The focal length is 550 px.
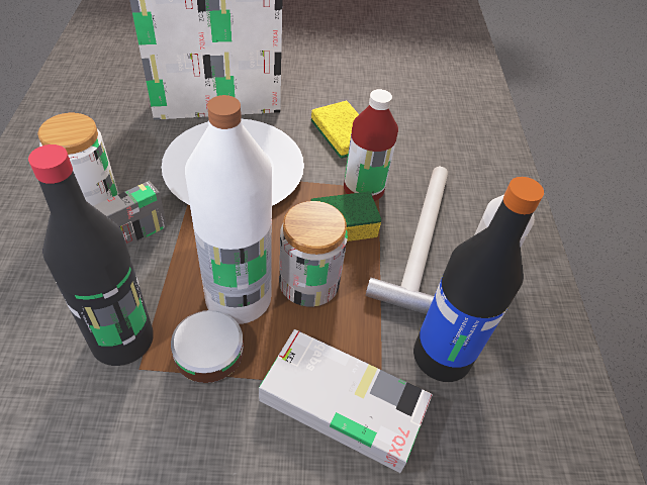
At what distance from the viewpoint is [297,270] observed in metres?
0.677

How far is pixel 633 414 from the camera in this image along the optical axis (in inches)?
64.85

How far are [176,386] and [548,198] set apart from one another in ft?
6.349

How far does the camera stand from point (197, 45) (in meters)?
0.871

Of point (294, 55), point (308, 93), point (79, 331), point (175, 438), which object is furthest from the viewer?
point (294, 55)

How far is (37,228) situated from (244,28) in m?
0.432

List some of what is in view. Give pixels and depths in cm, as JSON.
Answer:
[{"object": "can", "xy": [207, 346], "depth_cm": 65.2}, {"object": "bottle", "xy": [476, 288], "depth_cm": 54.1}]

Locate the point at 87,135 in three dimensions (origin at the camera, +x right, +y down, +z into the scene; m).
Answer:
(-0.303, -0.137, 0.706)

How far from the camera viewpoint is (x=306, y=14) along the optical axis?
1234 millimetres

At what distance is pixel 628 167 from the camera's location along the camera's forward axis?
2.385 metres

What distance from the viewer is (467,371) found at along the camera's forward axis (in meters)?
0.680

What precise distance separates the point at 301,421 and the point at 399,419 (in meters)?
0.113

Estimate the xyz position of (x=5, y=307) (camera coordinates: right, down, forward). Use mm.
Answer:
(-407, 83, 704)

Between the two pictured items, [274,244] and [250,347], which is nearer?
[250,347]

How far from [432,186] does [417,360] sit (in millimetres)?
302

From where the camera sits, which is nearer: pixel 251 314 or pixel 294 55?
pixel 251 314

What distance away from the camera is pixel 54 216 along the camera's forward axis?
49.6cm

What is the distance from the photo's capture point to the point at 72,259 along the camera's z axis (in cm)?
51.4
